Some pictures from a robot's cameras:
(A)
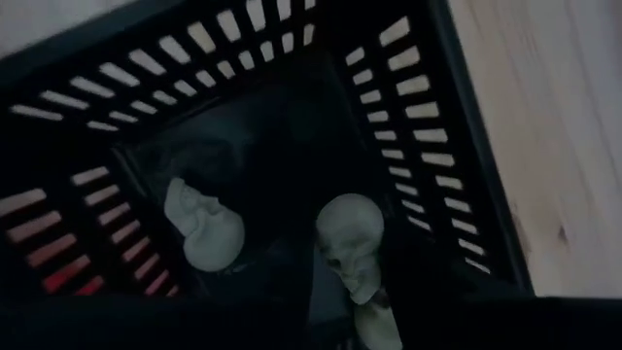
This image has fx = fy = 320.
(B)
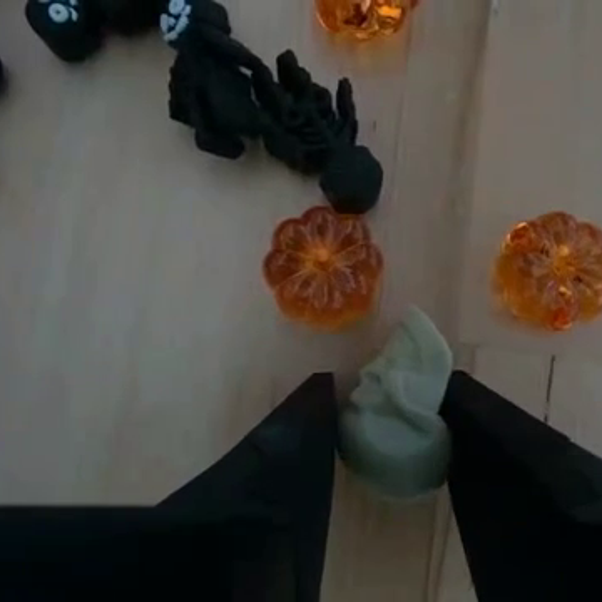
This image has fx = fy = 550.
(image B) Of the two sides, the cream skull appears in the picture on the right.
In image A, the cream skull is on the left.
